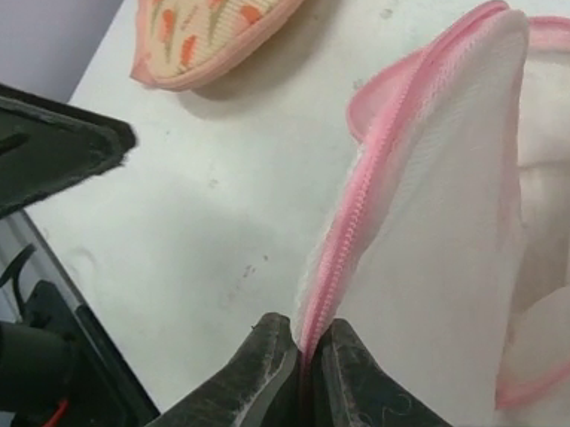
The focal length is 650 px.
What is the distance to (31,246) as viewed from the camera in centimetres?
60.0

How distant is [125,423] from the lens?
1.386 ft

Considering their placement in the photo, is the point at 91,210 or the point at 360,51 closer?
the point at 360,51

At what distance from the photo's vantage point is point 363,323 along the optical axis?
0.149m

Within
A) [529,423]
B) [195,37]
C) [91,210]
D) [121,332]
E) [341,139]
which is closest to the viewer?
[529,423]

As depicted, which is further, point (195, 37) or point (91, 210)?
point (91, 210)

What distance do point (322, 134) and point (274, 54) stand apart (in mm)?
92

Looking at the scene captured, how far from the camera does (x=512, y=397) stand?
0.260m

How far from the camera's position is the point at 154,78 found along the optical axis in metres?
0.477

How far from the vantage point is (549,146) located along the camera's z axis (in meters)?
0.290

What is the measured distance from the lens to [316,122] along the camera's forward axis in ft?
1.320

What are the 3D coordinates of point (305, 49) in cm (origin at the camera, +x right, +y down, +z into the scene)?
(1.4, -10.8, 43.3)

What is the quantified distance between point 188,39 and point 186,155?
0.285ft

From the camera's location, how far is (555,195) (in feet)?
0.920

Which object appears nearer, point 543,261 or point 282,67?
point 543,261

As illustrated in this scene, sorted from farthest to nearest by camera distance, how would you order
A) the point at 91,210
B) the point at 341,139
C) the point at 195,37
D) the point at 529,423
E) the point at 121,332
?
the point at 91,210, the point at 121,332, the point at 195,37, the point at 341,139, the point at 529,423

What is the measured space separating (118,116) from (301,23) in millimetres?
215

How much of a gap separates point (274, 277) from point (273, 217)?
0.129ft

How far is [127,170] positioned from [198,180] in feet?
0.335

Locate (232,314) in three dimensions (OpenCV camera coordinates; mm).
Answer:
(-31, 62, 396)

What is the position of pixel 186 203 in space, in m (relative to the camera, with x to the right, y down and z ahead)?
(-0.070, -0.007, 0.469)

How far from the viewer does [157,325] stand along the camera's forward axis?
44.5cm

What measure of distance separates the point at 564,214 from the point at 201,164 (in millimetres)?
271
